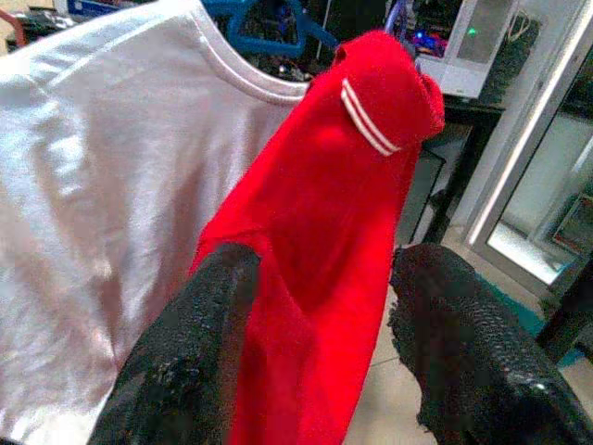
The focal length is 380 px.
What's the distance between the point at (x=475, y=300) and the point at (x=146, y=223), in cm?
24.3cm

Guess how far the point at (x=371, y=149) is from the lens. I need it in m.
0.196m

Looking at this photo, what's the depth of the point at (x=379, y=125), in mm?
182mm

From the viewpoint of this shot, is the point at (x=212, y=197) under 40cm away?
yes

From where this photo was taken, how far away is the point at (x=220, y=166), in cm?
28.7cm

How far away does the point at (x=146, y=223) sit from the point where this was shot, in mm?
268mm

